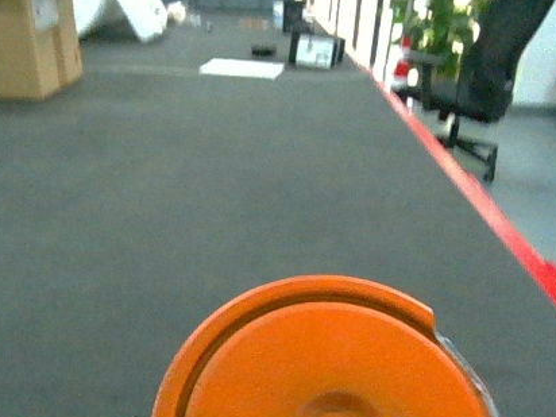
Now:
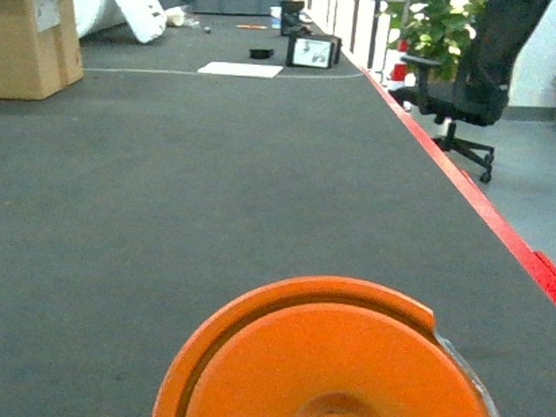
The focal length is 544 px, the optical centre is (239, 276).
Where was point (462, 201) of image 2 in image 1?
[469, 206]
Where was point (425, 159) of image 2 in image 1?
[431, 162]
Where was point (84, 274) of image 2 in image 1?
[81, 284]
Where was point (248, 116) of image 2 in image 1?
[251, 117]
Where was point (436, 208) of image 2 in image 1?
[443, 214]
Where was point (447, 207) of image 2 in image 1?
[454, 212]
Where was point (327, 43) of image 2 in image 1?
[330, 42]
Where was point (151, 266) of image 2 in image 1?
[151, 276]
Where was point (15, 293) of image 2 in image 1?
[10, 305]
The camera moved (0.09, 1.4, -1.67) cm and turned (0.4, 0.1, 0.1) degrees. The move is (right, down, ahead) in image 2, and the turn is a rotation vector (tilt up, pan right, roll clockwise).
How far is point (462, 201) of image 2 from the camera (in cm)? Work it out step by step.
Same point in image 1: (469, 206)
Lens distortion: small
With the camera's turn undone = (469, 206) rotated by (-0.4, -0.1, -0.1) degrees = (468, 210)
Parallax in y = 210 - 201 = 9 px, too small to triangulate
Estimated depth ≈ 76.0 cm
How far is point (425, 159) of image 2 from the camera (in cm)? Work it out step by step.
Same point in image 1: (431, 162)
Lens distortion: small
With the camera's turn undone = (431, 162) rotated by (-0.4, -0.1, -0.1) degrees = (429, 166)
Parallax in y = 166 - 159 = 7 px, too small to triangulate
Estimated depth ≈ 90.6 cm
